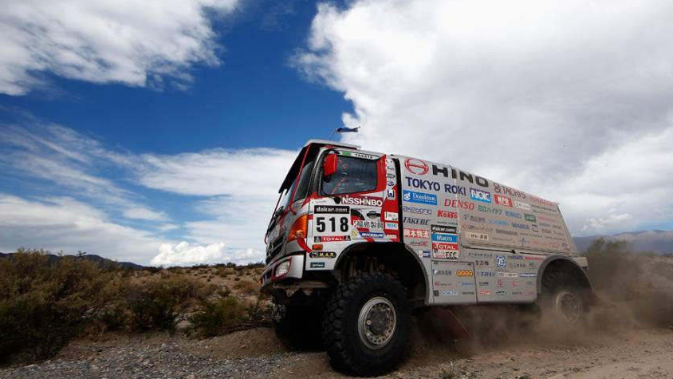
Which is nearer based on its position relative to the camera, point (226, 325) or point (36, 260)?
point (226, 325)

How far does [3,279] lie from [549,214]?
12001 mm

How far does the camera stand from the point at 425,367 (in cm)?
523

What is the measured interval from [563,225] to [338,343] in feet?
20.8

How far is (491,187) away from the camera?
279 inches

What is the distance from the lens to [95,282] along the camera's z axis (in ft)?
33.7

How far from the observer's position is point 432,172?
625cm

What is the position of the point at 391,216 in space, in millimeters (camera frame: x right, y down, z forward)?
(791, 387, 5498)

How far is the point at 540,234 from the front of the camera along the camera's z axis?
7.64 m

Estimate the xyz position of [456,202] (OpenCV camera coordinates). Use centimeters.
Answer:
(198, 21, 635)

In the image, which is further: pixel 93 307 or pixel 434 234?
pixel 93 307

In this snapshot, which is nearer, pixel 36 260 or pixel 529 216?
pixel 529 216

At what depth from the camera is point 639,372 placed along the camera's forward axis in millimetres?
3990

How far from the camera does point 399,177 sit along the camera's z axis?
584 cm

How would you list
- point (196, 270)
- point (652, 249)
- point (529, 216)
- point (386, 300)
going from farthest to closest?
point (196, 270)
point (652, 249)
point (529, 216)
point (386, 300)

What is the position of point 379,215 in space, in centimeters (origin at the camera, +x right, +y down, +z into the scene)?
(61, 36, 541)

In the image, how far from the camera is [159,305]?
34.3 ft

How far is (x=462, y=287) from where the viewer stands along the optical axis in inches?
234

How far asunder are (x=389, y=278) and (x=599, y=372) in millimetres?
2501

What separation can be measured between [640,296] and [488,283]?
542 cm

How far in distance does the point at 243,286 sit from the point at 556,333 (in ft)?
49.3

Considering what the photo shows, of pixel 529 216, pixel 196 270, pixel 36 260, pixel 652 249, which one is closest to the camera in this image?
pixel 529 216

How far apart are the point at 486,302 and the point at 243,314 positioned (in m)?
5.54
